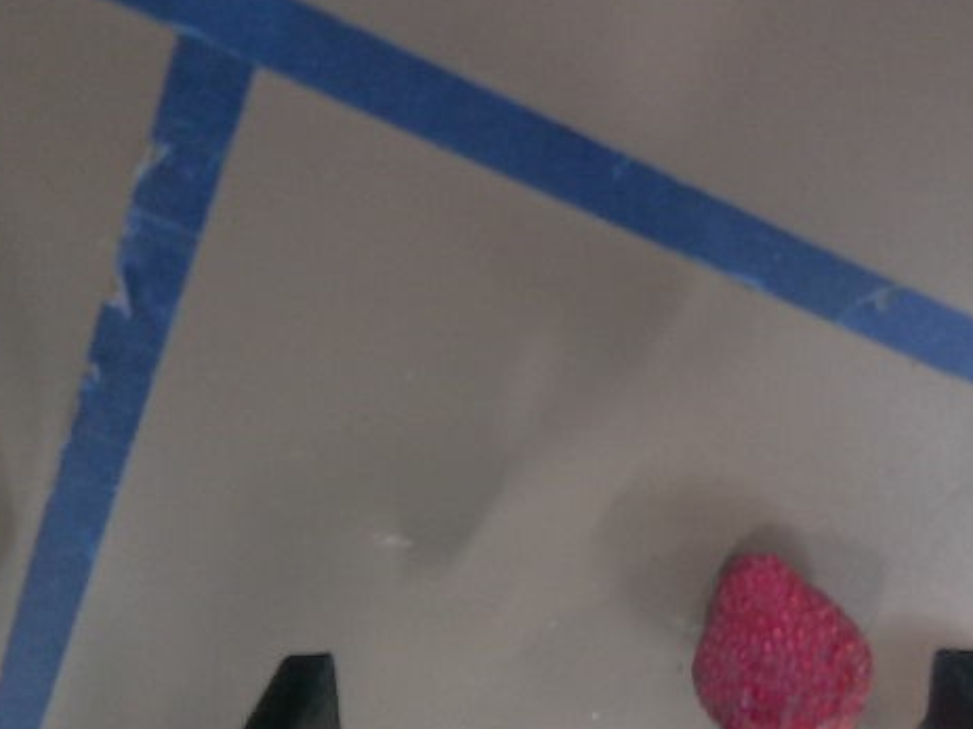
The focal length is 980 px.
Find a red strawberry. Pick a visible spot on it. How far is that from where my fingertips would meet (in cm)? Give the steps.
Where the fingertips would meet: pixel (629, 679), depth ~ 15.9 cm
Red strawberry: pixel (782, 664), depth ~ 16.8 cm
Forward = object depth - fingertip depth = 16.8 - 15.9 = 0.9 cm
Right of the fingertips ~ 2.7 cm
Down from the fingertips ~ 0.0 cm
Distance = sqrt(forward**2 + right**2 + down**2) = sqrt(0.9**2 + 2.7**2 + 0.0**2) = 2.8 cm
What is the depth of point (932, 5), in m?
0.127
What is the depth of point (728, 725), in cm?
17.3
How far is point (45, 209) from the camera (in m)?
0.132
